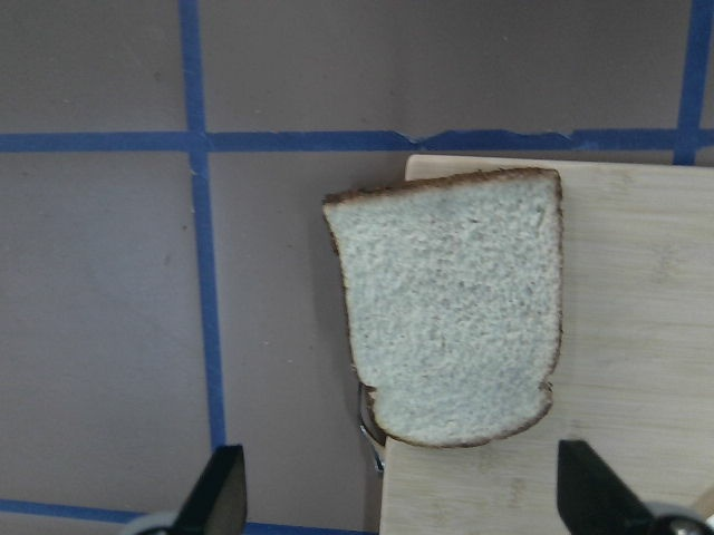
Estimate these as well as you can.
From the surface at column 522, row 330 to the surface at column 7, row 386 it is 12.2 in.
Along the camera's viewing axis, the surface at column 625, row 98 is 9.4 in out.
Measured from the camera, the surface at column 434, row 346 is 9.8 in away.
